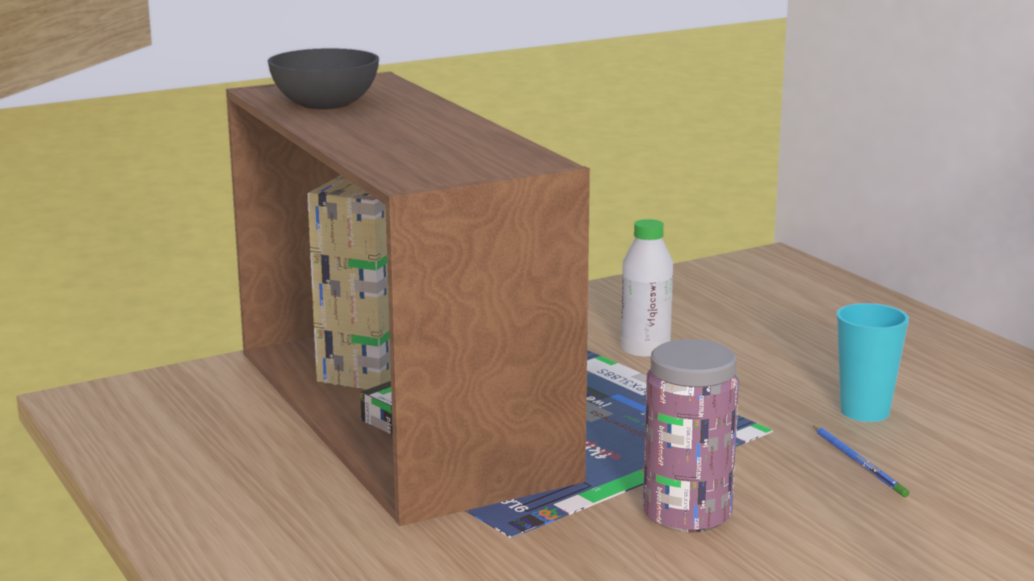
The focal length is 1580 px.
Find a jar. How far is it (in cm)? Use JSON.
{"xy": [690, 435], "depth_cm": 123.5}
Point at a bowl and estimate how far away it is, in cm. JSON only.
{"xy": [324, 82], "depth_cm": 141.2}
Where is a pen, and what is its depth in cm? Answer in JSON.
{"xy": [863, 461], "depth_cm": 137.6}
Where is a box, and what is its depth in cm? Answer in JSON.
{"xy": [349, 285], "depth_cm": 148.4}
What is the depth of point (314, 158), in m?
1.58
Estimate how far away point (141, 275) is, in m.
3.86
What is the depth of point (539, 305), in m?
1.27
